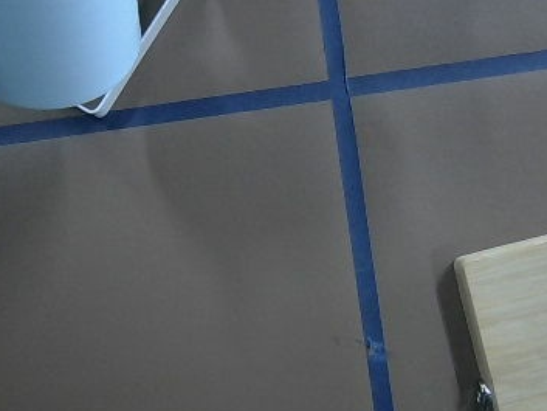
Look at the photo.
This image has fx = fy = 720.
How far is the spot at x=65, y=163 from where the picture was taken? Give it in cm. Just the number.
37.1
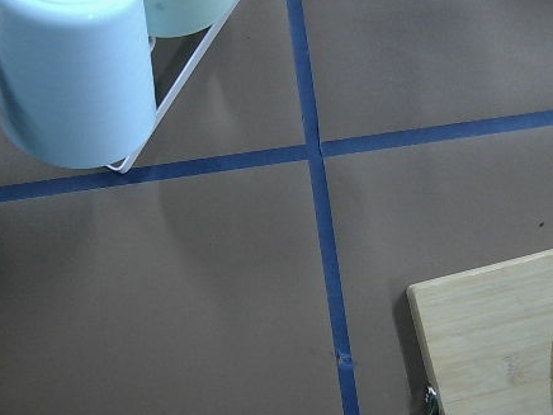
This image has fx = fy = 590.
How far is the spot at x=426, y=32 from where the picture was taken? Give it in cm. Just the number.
39.1
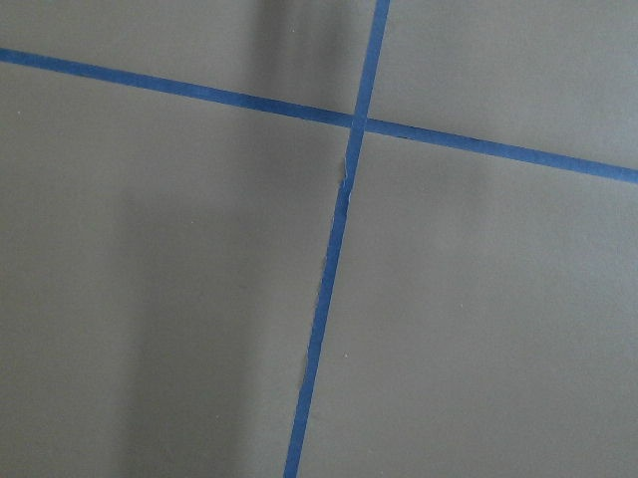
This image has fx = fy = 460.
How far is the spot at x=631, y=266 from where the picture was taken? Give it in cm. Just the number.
35.2
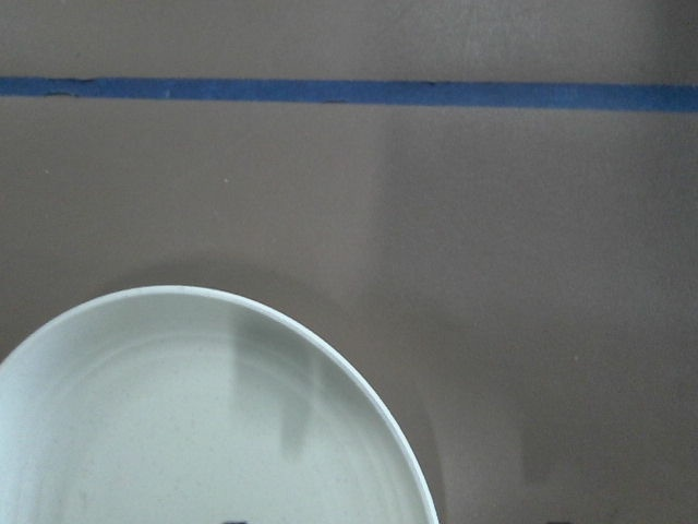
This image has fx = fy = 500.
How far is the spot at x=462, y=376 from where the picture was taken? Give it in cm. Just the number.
20.0
